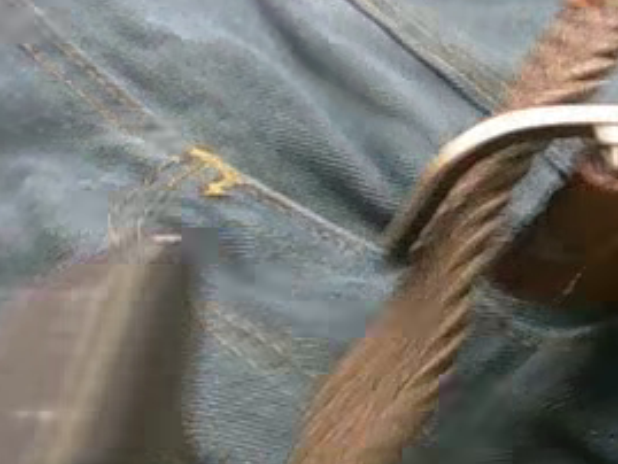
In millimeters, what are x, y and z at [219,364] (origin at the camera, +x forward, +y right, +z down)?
(160, -16, 23)

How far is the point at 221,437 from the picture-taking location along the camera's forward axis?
147 millimetres

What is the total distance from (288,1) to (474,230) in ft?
0.569

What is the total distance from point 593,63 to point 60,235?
0.113 m

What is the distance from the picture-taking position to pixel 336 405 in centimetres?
11.5

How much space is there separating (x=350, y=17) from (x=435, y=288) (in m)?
0.165

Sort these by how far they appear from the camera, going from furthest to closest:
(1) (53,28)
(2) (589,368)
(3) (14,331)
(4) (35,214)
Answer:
(1) (53,28) > (4) (35,214) > (2) (589,368) > (3) (14,331)

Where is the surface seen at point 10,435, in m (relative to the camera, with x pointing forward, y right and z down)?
(0.063, -0.020, 0.014)

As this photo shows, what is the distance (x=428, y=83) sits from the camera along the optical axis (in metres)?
0.231

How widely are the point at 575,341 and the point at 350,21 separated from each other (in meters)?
0.132

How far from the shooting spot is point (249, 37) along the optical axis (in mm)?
251

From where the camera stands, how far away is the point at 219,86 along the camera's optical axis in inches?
8.88

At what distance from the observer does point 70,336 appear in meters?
0.072

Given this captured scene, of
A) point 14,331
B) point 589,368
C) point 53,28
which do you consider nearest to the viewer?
point 14,331

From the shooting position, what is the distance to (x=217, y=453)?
144mm

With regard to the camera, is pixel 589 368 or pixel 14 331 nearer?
pixel 14 331

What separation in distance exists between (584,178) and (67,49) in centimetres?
16.1

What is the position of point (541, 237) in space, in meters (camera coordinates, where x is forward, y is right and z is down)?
(0.118, 0.030, 0.001)

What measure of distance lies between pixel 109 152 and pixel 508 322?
99 mm

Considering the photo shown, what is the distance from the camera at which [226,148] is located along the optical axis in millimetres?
209

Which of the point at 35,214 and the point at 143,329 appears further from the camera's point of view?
the point at 35,214

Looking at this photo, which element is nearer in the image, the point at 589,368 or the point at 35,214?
the point at 589,368

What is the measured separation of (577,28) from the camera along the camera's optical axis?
0.401ft
